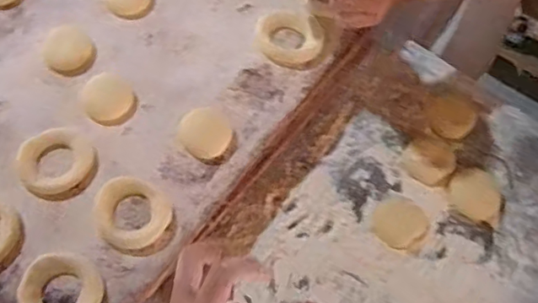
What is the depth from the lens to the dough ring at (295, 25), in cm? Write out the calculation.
Edges: (256, 38), (325, 38)
True size parallel to the image plane ≈ 8.6 cm
Size in the image = 325 - 256 = 69 px
Focal length ≈ 540 px
Distance from the camera = focal length · true size / size in the image = 540 · 8.6 / 69 = 67.3 cm
